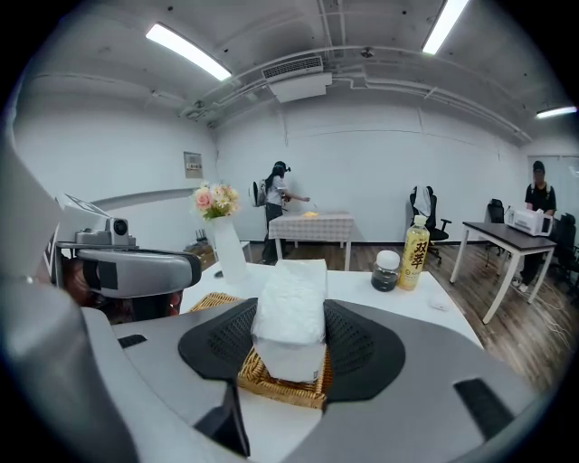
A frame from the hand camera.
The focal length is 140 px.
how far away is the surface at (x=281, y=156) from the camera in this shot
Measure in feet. 8.0
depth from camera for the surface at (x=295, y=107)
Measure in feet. 6.8
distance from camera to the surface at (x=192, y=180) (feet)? 7.5
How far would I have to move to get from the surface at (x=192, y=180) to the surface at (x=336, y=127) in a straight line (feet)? 9.5
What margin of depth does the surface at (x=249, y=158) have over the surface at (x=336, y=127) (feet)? 2.0
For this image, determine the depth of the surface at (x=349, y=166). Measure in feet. 7.1
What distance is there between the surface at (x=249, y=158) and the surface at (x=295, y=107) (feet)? 4.6
